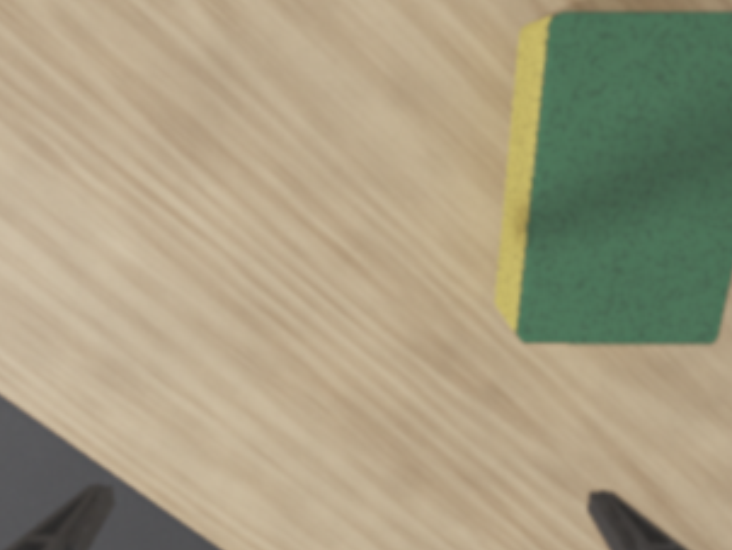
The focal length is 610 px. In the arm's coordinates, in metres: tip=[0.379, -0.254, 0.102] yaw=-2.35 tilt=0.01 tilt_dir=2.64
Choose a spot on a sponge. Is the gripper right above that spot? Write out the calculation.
Sponge: at (633, 173)
Where the gripper would land: (347, 314)
Offset right in the image ≈ 0.092 m
Offset up in the image ≈ 0.063 m
Image right, in the arm's axes = (cos(yaw), sin(yaw)) = (cos(-2.35), sin(-2.35)) = (-0.703, -0.711)
Image up, in the arm's axes = (-sin(yaw), cos(yaw)) = (0.711, -0.703)
Move = offset right × image right + offset up × image up = 0.092 × (-0.703, -0.711) + 0.063 × (0.711, -0.703) = (-0.020, -0.110) m
Target = tip + move = (0.379, -0.254) + (-0.020, -0.110) = (0.359, -0.364) m
Distance to move = √((-0.020)² + (-0.110)²) = 0.112 m
Lined up (within 0.02 m)? 0.112 ≥ 0.02, so no
